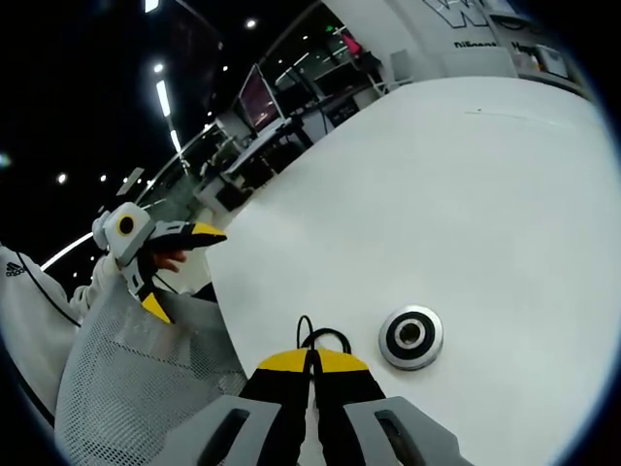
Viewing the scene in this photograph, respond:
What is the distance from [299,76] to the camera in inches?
113.01

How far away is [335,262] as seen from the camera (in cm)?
21.1

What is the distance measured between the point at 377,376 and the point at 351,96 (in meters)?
2.354

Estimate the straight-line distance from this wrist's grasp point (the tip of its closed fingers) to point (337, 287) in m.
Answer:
0.069

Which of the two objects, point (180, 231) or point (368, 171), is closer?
point (180, 231)

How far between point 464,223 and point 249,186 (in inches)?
146.79

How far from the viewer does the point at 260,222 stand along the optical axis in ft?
1.306

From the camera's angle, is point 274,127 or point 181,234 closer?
point 181,234

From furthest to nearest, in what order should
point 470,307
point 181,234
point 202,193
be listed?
point 202,193 → point 181,234 → point 470,307

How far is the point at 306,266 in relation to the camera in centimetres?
23.3

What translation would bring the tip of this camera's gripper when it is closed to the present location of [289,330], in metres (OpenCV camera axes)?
(-0.026, 0.018, 0.057)

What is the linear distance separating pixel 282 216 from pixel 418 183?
230 millimetres

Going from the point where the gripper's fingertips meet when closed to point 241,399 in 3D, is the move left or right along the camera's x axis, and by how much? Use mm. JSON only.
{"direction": "left", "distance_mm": 28}

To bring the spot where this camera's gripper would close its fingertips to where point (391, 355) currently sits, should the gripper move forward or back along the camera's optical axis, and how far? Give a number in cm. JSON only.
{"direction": "back", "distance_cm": 2.2}

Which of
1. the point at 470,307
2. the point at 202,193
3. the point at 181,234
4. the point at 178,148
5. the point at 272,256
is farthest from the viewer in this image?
the point at 178,148

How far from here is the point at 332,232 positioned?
0.814 feet

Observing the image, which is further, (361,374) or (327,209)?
(327,209)

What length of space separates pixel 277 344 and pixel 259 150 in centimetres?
57.7

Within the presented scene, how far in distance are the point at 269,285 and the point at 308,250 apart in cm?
6.5

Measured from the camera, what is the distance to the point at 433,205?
184 mm

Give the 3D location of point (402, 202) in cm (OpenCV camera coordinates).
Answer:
(10.1, -4.9, 21.4)

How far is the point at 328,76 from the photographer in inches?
95.42

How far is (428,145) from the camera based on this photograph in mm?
260

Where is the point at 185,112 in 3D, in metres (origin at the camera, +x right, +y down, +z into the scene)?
(-2.643, -2.781, 2.972)

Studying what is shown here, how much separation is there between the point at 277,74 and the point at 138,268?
448.6 cm

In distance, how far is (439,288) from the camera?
0.427ft

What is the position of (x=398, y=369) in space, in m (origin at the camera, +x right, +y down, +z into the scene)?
(0.056, 0.081, 0.110)
